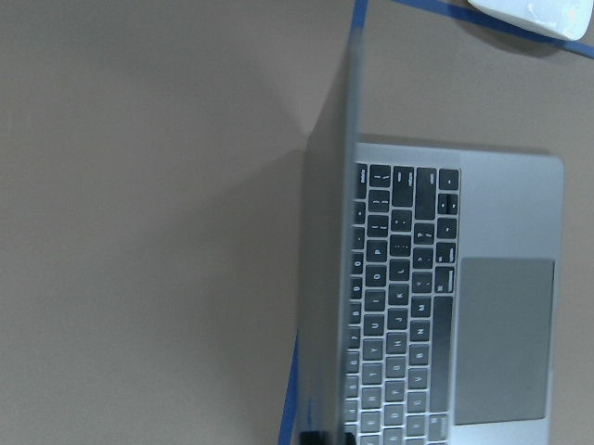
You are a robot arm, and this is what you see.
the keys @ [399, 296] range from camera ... 12.7 in
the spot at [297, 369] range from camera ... 12.6 in
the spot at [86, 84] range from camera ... 11.6 in
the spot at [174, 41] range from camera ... 11.9 in
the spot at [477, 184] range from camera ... 13.3 in
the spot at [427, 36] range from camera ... 13.1 in
